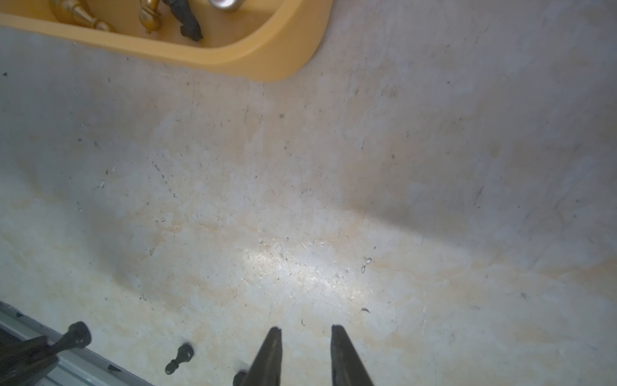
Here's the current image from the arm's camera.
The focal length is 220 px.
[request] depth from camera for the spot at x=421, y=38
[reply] 13.4 cm.
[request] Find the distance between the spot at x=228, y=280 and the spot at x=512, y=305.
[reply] 20.6 cm.
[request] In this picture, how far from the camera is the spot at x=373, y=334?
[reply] 16.6 cm.
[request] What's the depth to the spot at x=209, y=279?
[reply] 19.6 cm.
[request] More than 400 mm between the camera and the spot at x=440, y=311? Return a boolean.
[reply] False
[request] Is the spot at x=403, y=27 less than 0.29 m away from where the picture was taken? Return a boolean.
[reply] True
